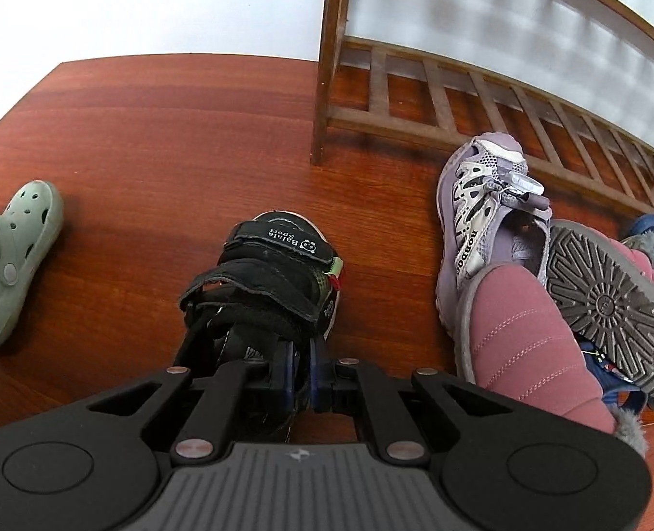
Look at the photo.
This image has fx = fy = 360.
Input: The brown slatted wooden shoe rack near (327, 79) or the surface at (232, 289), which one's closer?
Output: the surface at (232, 289)
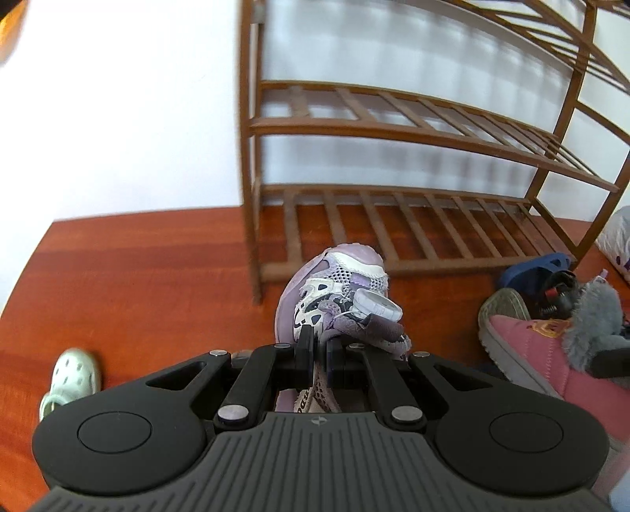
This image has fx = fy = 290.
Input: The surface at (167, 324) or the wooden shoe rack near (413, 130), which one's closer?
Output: the wooden shoe rack near (413, 130)
